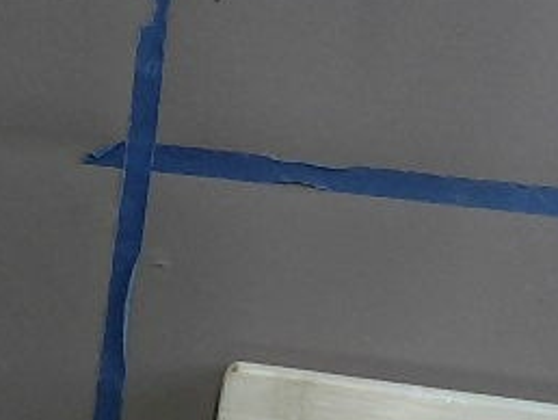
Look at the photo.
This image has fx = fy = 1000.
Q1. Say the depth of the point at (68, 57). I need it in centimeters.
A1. Roughly 35.2 cm.

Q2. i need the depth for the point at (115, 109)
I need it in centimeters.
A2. Somewhere near 35.3 cm.

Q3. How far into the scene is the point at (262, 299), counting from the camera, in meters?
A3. That's 0.354 m.

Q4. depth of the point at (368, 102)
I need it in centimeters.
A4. Looks like 35.3 cm.

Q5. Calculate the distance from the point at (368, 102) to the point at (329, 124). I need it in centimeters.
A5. That's roughly 1.6 cm.

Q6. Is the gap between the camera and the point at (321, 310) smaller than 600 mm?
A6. Yep

